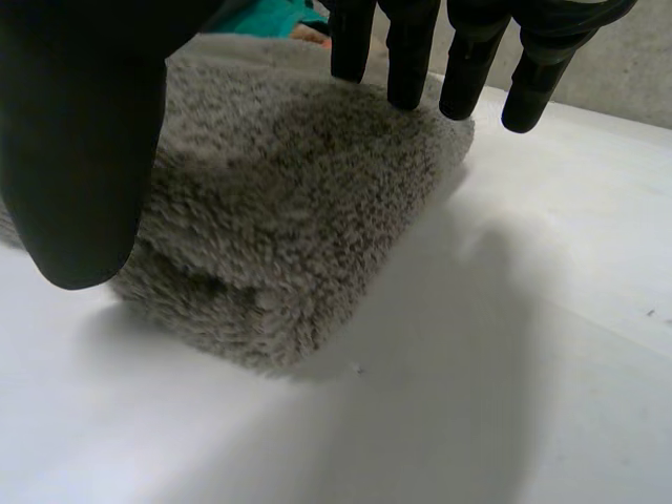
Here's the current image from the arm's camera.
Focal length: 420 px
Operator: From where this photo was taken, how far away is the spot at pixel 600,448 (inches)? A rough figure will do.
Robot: 4 in
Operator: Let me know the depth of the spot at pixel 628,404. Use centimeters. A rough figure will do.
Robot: 11 cm
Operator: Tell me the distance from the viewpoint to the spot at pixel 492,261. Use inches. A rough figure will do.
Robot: 7 in
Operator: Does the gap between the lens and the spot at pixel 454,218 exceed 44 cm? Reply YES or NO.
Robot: NO
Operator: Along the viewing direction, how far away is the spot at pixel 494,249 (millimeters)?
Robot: 178 mm
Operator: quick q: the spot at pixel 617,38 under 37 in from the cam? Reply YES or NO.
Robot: YES
